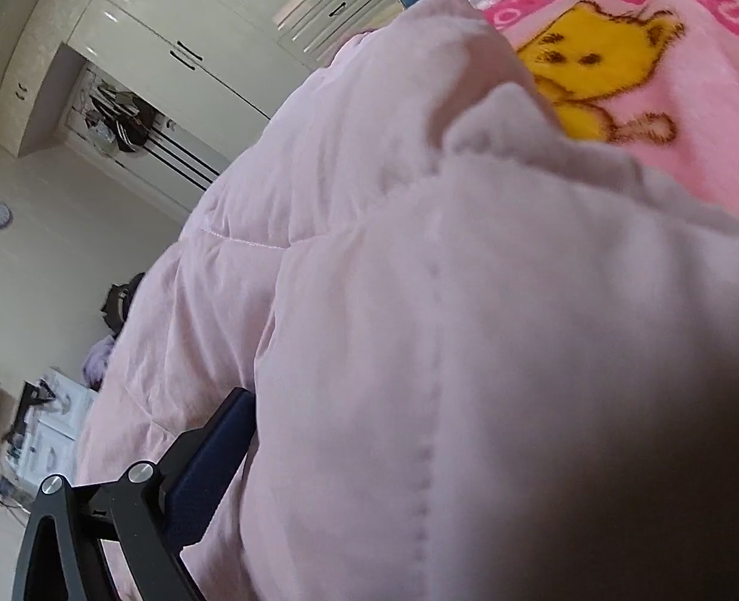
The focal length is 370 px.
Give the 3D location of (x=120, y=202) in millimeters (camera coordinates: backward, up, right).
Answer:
(-2591, 813, -2177)

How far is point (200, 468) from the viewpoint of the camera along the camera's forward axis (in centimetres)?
7.8

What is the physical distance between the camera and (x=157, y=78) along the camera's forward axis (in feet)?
5.810

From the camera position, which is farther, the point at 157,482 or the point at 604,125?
the point at 604,125

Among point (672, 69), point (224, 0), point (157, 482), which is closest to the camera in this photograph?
point (157, 482)

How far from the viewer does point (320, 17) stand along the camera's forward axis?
5.719 ft

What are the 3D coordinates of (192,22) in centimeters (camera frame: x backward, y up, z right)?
(-158.6, 165.8, -114.3)

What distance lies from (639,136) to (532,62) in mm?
112

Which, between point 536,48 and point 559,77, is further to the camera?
point 536,48

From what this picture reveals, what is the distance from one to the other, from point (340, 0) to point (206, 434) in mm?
2429

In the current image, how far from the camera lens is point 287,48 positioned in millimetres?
1849

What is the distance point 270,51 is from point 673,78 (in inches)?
93.47

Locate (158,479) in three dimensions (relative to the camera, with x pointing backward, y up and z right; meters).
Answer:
(-0.068, -0.041, -0.050)

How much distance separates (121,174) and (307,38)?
6.783ft

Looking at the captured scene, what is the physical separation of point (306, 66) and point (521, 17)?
2.145m

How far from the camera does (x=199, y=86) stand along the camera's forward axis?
1887 millimetres

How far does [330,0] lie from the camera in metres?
1.674

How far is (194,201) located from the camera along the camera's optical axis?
3004 mm

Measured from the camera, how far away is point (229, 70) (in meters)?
1.867

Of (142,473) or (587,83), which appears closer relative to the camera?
(142,473)

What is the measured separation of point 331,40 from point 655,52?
7.586 ft

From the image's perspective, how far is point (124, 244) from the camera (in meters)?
2.410

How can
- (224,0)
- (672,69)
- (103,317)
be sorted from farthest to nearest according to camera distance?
(103,317) → (224,0) → (672,69)
